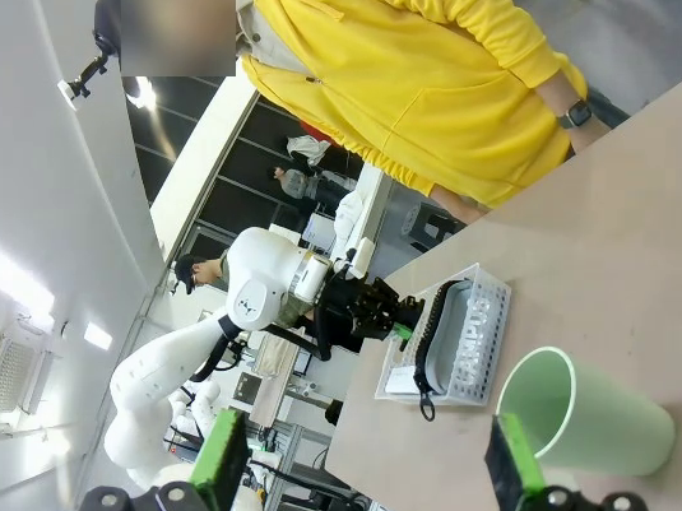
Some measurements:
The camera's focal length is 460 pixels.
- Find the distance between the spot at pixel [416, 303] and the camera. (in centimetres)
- 83.3cm
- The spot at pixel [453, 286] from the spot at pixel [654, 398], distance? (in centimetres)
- 37.8cm
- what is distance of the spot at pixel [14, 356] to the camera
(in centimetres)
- 242.4cm
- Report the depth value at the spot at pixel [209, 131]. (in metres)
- 5.894m
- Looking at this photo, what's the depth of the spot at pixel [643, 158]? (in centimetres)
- 48.7cm
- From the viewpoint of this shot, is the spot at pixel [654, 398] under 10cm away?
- Nope
